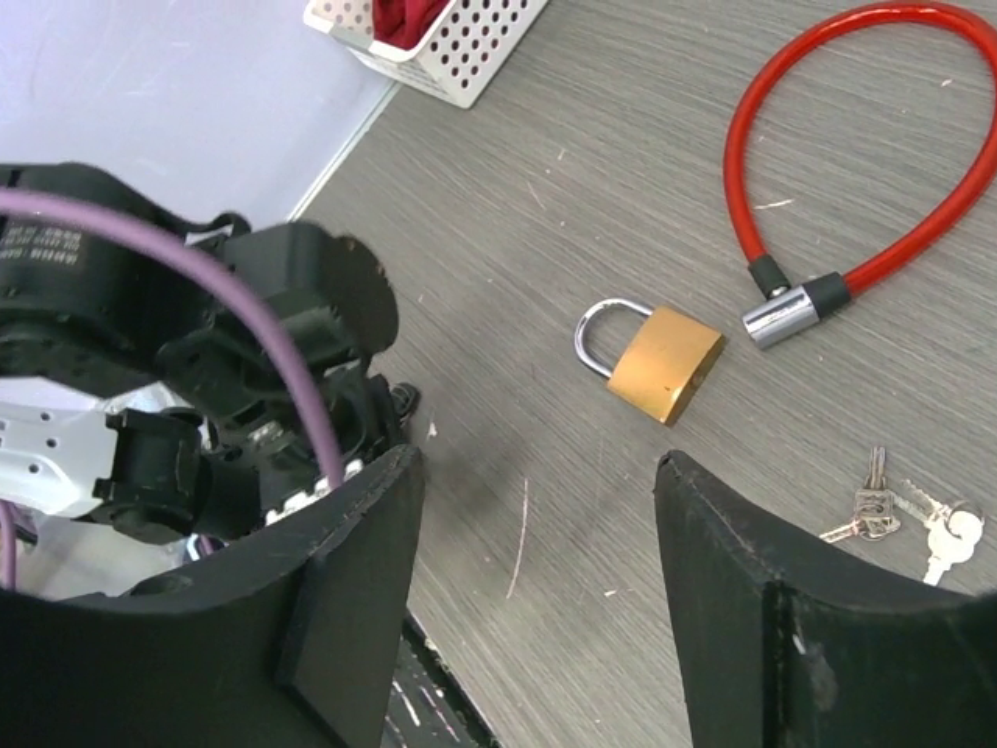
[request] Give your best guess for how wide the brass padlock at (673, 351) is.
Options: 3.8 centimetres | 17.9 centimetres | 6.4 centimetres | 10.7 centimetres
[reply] 6.4 centimetres
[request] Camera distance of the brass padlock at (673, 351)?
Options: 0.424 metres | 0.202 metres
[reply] 0.424 metres
